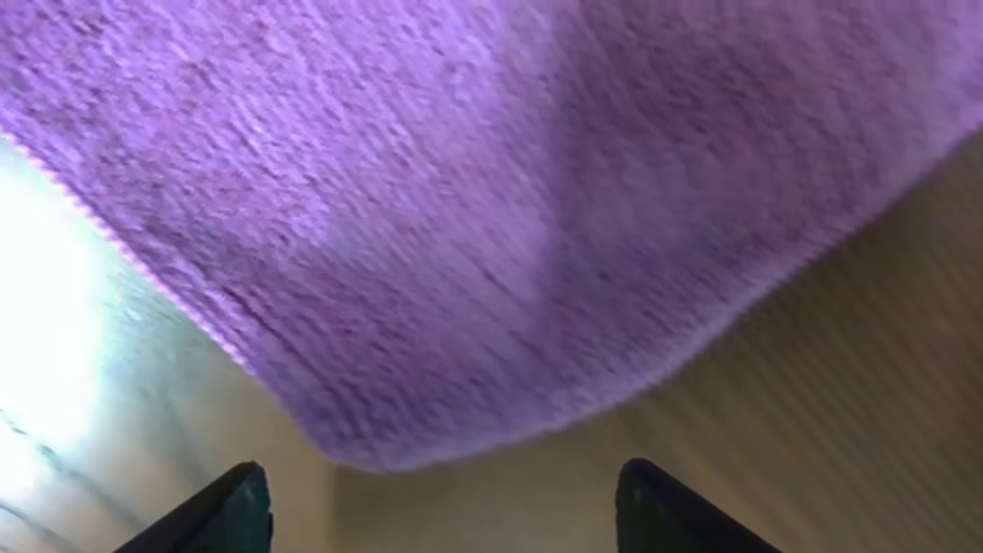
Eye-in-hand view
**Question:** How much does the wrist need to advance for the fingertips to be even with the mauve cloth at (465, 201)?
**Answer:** Roughly 4.7 centimetres ahead of the tips.

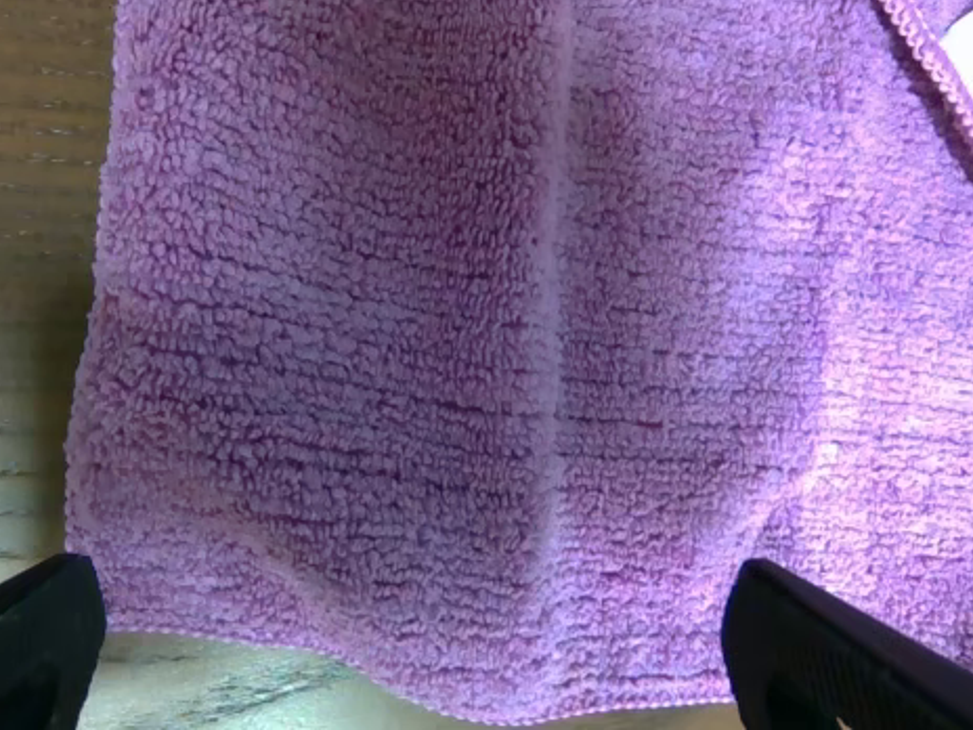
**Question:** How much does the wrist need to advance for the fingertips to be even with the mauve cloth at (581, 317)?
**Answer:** Roughly 5.4 centimetres ahead of the tips.

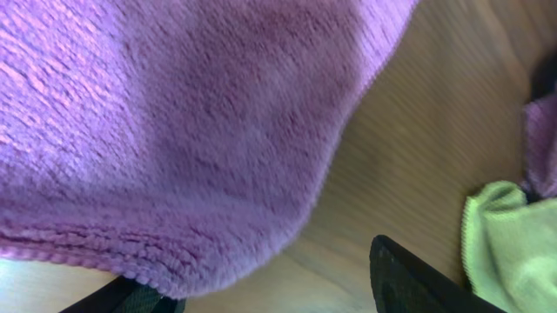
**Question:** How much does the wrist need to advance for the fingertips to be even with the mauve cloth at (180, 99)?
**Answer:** Roughly 2.6 centimetres ahead of the tips.

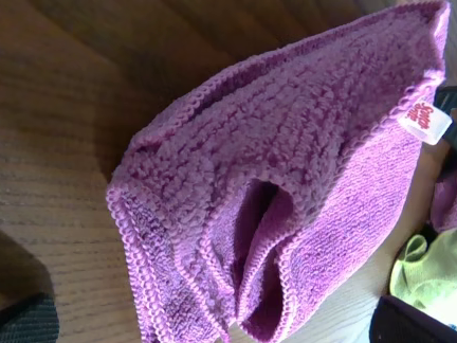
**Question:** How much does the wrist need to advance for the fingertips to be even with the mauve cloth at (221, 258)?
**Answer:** Roughly 1.9 centimetres ahead of the tips.

